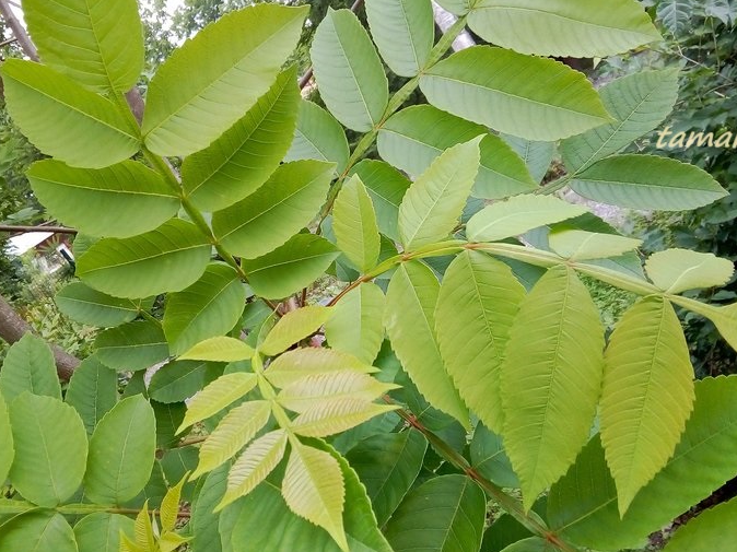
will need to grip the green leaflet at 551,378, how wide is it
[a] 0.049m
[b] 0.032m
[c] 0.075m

[b]

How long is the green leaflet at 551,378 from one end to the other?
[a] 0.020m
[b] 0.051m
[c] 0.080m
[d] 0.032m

[c]

